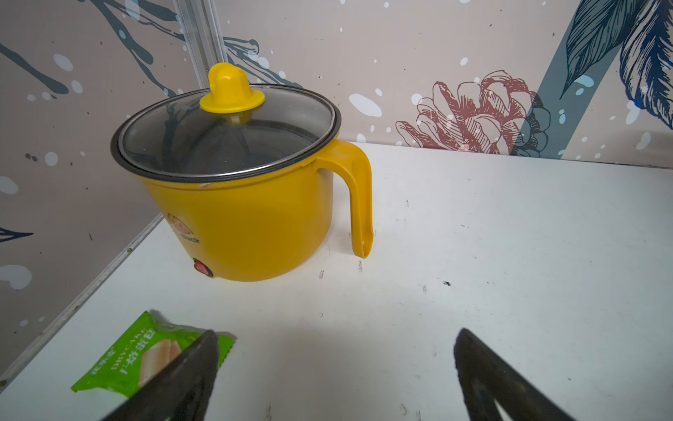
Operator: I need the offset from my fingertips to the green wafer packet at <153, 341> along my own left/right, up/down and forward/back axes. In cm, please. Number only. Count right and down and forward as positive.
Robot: -13.4, 7.4, 5.0
